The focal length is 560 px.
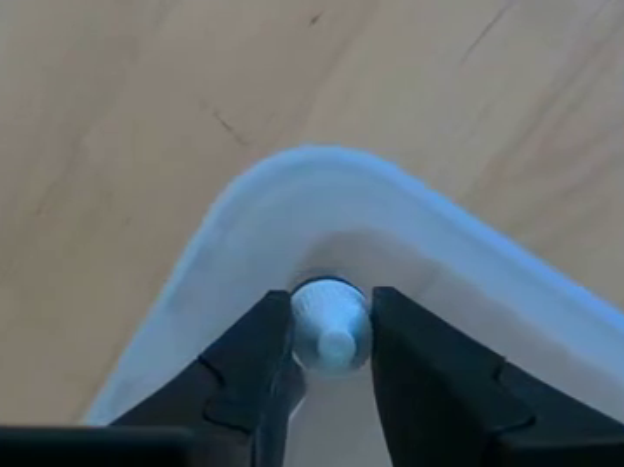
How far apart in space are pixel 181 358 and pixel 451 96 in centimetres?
9.9

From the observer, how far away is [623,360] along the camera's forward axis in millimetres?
139

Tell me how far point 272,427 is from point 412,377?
2.2 cm

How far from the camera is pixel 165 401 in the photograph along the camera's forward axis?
0.063 metres

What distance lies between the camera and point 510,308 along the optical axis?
0.464ft

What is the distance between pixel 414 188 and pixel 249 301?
0.052 metres

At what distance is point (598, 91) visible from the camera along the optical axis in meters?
0.139

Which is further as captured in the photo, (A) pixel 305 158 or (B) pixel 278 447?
(A) pixel 305 158

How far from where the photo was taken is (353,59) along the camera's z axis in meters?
0.146

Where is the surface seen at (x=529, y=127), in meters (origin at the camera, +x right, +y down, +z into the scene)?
(0.053, -0.026, 0.141)

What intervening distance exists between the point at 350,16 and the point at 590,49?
5.8 centimetres

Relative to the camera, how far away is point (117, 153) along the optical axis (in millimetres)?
154

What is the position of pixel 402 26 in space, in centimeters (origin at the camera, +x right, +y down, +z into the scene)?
(2.3, -5.3, 14.5)

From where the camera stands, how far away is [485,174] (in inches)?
5.61

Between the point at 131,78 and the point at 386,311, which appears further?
the point at 131,78

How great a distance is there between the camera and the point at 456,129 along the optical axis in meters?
0.143

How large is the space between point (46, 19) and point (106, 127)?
0.038 m

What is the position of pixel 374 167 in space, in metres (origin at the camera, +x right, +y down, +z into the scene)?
(0.016, -0.017, 0.145)

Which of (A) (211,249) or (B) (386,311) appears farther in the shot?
(A) (211,249)

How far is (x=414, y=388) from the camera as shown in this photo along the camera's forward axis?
0.081 meters

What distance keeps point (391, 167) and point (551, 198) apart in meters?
0.039
